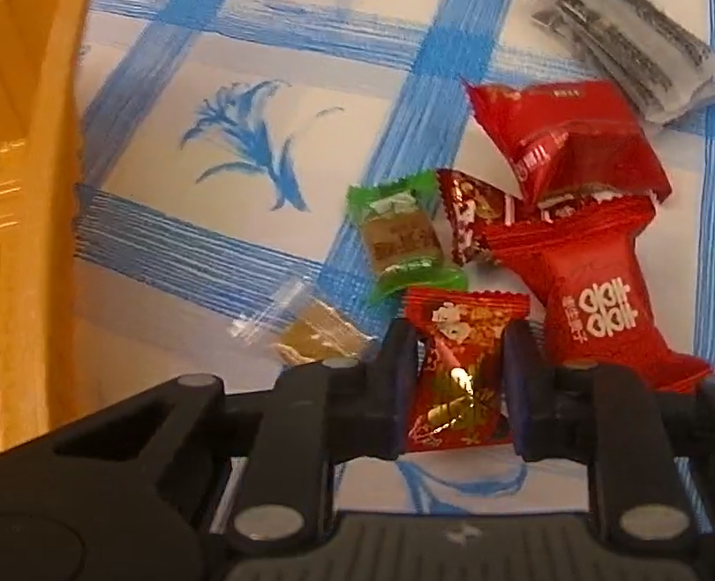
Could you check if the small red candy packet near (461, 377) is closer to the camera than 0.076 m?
no
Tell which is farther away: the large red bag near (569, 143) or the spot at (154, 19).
As for the large red bag near (569, 143) and the spot at (154, 19), the farther away is the spot at (154, 19).
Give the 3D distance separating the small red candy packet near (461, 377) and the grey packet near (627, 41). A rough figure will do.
The distance separating the small red candy packet near (461, 377) and the grey packet near (627, 41) is roughly 0.14 m.
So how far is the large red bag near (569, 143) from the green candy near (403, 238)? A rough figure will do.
The distance separating the large red bag near (569, 143) and the green candy near (403, 238) is roughly 0.06 m.
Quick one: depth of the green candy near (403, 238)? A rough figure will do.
The distance from the camera to the green candy near (403, 238) is 0.19 m.
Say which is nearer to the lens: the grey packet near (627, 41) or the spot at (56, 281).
Between the grey packet near (627, 41) and the spot at (56, 281), the one more in the foreground is the spot at (56, 281).
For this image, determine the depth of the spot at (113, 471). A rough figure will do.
The spot at (113, 471) has a depth from the camera of 0.07 m.
